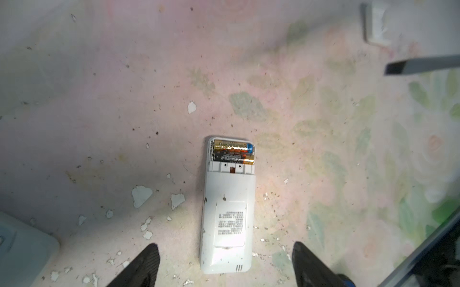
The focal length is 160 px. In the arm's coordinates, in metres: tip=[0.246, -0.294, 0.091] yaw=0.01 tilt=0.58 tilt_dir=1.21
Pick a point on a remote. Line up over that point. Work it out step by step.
Remote: pixel (229, 218)
Going straight down, the gripper lands at: (206, 216)
Gap right in the image ~ 0.023 m
Gap up in the image ~ -0.003 m
Image right, in the arm's axes = (cos(yaw), sin(yaw)) = (cos(0.01), sin(0.01)) = (1.000, 0.010)
Image up, in the arm's axes = (-sin(yaw), cos(yaw)) = (-0.010, 1.000)
Move = gap right * image right + gap up * image up = 0.023 * (1.000, 0.010) + (-0.003) * (-0.010, 1.000) = (0.023, -0.003) m
Goal = tip + move = (0.246, -0.294) + (0.023, -0.003) = (0.269, -0.297) m
Distance to move = sqrt(0.023**2 + (-0.003)**2) = 0.023 m
Lined up before moving (within 0.02 m)? 0.023 >= 0.02, so no
